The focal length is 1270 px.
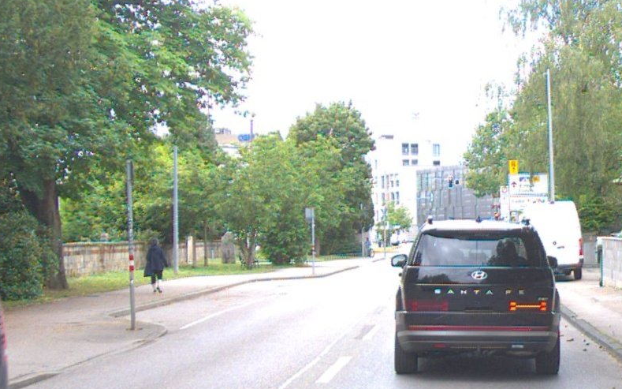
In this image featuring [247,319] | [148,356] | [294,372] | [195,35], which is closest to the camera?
[294,372]

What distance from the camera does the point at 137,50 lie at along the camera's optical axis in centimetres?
3855

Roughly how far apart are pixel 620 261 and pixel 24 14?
16.8 m

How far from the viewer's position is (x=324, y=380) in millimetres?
13087

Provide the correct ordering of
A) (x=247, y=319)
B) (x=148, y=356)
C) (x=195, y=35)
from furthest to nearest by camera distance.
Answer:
1. (x=195, y=35)
2. (x=247, y=319)
3. (x=148, y=356)

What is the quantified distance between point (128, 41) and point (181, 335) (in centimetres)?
1992

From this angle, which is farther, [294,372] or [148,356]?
[148,356]

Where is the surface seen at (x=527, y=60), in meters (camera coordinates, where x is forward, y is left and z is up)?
(60.42, -10.31, 6.15)

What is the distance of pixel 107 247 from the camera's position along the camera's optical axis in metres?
56.3

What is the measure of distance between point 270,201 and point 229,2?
20535 mm

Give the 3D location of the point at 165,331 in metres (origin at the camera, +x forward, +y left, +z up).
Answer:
(22.33, 2.46, -2.24)

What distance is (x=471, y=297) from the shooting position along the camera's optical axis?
1328 cm

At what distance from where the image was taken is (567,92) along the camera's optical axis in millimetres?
57762

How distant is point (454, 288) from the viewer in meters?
13.3

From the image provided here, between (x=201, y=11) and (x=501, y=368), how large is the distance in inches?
1166

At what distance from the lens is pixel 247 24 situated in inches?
1674

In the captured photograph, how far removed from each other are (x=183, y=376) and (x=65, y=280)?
28.0 meters

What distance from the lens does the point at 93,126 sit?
106 feet

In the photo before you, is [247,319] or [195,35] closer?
[247,319]

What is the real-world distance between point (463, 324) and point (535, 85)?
161ft

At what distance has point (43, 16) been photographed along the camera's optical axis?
942 inches

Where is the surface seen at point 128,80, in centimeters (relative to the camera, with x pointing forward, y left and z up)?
(3589, 489, 296)
